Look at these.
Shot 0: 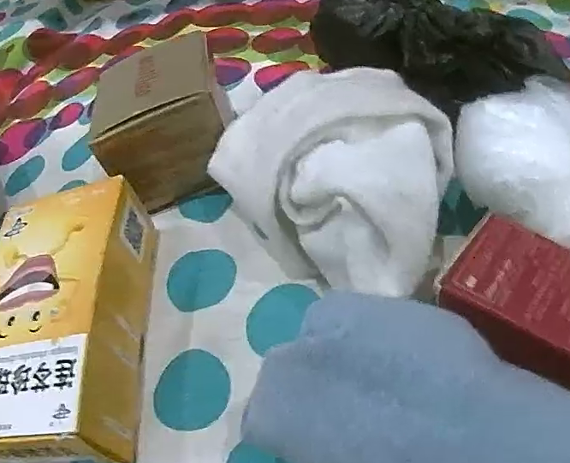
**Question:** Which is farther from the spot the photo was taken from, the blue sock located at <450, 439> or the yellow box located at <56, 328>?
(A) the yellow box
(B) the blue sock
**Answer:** (A)

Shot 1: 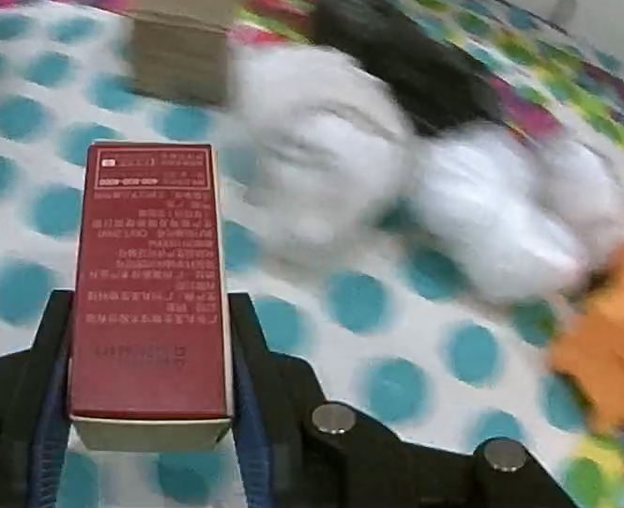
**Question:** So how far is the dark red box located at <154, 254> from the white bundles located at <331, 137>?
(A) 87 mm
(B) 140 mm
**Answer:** (A)

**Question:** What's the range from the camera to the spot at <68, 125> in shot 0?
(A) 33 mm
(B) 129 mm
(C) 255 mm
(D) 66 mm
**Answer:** (C)

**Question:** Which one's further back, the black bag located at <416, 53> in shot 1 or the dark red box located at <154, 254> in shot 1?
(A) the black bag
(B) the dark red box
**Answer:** (A)

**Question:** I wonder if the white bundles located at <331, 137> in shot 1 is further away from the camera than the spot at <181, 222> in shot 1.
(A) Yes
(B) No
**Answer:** (A)

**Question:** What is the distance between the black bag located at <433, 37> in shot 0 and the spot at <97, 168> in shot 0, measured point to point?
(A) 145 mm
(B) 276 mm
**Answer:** (A)

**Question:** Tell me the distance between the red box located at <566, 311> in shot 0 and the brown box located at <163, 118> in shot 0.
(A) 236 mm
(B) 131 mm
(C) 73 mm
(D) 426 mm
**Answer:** (B)

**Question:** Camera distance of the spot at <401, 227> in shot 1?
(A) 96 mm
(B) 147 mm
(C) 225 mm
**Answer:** (C)

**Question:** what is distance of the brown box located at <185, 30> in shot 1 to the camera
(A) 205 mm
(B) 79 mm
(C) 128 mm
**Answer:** (A)

